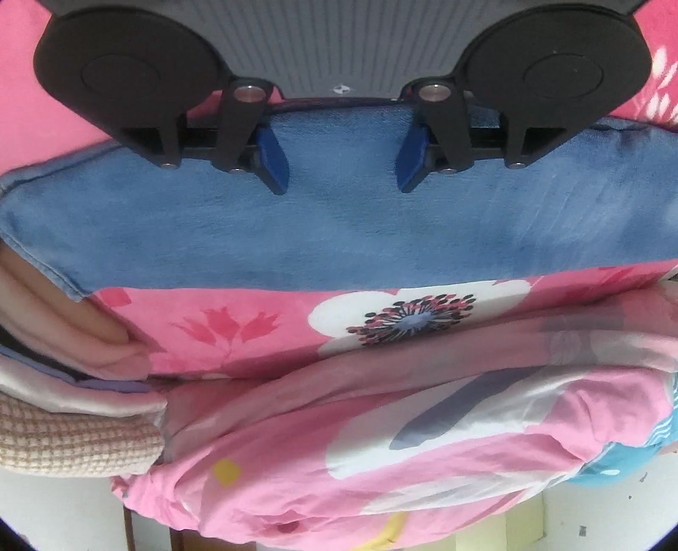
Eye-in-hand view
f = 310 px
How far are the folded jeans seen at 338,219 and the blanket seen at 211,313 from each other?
The direct distance between the folded jeans seen at 338,219 and the blanket seen at 211,313 works out to 197 millimeters.
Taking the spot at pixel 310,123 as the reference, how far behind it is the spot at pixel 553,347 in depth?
Along the depth axis, the spot at pixel 553,347 lies beyond the spot at pixel 310,123 by 188 millimeters.
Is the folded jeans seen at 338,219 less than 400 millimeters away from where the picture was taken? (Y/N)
Y
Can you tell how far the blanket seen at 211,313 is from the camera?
The camera sees the blanket seen at 211,313 at a depth of 305 millimeters.
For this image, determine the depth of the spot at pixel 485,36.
The spot at pixel 485,36 has a depth from the camera of 38 millimeters.
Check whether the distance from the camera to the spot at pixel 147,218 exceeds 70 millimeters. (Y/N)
Y
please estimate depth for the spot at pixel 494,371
The spot at pixel 494,371 lies at roughly 305 millimeters from the camera.
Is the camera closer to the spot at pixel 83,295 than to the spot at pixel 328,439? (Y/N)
Y
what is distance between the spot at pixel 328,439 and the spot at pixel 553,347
The actual distance between the spot at pixel 328,439 and the spot at pixel 553,347 is close to 281 millimeters.
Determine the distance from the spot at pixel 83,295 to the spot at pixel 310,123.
Straight-line distance, the spot at pixel 83,295 to the spot at pixel 310,123: 270 millimeters.
